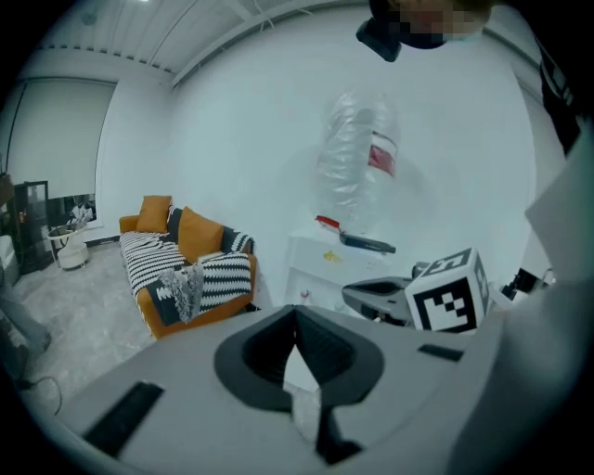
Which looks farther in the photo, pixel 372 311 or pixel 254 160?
pixel 254 160

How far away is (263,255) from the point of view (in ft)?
2.949

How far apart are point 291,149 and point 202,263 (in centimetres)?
76.9

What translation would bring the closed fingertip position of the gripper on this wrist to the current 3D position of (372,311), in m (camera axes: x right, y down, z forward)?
(0.088, 0.039, 0.041)

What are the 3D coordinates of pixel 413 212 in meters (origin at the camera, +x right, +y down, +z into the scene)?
(0.513, -0.110, 0.502)

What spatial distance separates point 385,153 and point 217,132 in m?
1.272

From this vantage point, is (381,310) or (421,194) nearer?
(381,310)

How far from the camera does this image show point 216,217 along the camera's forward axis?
103.9 centimetres

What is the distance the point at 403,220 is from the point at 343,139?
0.439m

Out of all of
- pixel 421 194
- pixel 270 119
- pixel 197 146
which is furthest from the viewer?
pixel 197 146

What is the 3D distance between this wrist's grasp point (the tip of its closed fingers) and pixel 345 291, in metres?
0.120

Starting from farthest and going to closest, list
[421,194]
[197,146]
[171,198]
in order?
1. [171,198]
2. [197,146]
3. [421,194]

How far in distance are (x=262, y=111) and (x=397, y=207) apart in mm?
996

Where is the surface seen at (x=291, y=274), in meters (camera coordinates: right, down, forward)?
(-0.014, 0.115, 0.431)

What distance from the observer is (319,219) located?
1.451 feet

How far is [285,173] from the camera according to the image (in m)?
0.741

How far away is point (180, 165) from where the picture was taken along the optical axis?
3.993 feet

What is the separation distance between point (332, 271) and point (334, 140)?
375 mm

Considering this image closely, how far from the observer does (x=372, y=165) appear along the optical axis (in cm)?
32.1

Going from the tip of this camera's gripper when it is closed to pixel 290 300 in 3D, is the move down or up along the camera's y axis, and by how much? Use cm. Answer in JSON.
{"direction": "down", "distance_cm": 16.5}

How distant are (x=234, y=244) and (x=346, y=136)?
0.844 metres

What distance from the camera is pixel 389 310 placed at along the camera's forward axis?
0.416ft

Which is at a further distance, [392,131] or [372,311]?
[392,131]

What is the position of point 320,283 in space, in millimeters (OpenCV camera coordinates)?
(72, 135, 399)

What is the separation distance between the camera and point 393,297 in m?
0.141

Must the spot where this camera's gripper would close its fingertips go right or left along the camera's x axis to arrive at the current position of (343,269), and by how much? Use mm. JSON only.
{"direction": "right", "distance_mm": 119}

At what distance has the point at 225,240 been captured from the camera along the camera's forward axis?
90.5cm
